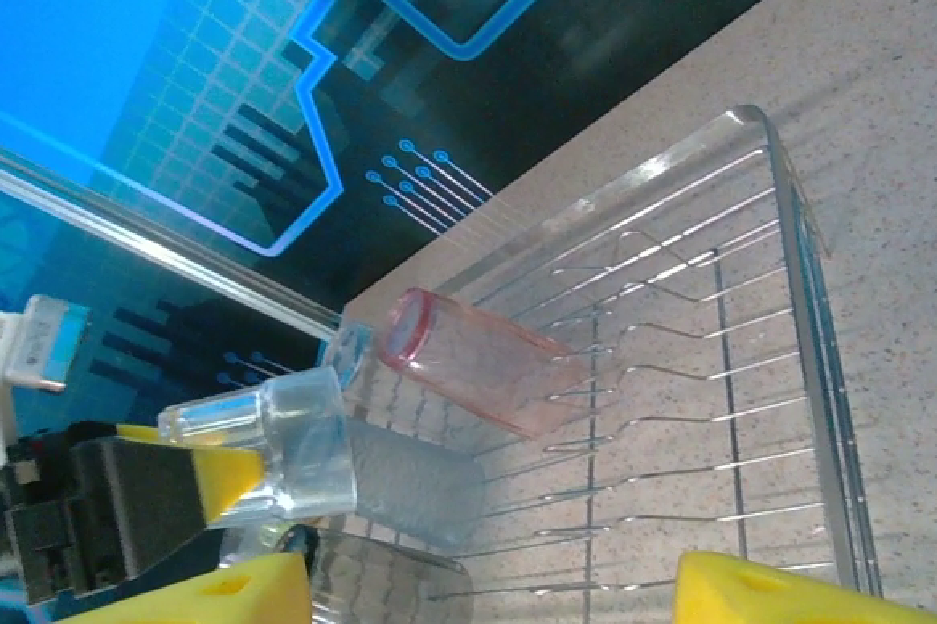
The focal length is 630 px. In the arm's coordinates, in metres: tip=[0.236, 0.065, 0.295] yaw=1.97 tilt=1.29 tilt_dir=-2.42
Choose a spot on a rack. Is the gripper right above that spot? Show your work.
Rack: at (677, 279)
Going straight down, the gripper lands: below the image
Offset right in the image ≈ -0.088 m
Offset up in the image ≈ 0.322 m
Image right, in the arm's axes = (cos(yaw), sin(yaw)) = (cos(1.97), sin(1.97)) = (-0.389, 0.921)
Image up, in the arm's axes = (-sin(yaw), cos(yaw)) = (-0.921, -0.389)
Move = offset right × image right + offset up × image up = -0.088 × (-0.389, 0.921) + 0.322 × (-0.921, -0.389) = (-0.262, -0.206) m
Goal = tip + move = (0.236, 0.065) + (-0.262, -0.206) = (-0.026, -0.141) m
Distance to move = √((-0.262)² + (-0.206)²) = 0.333 m
Lined up (within 0.02 m)? 0.333 ≥ 0.02, so no
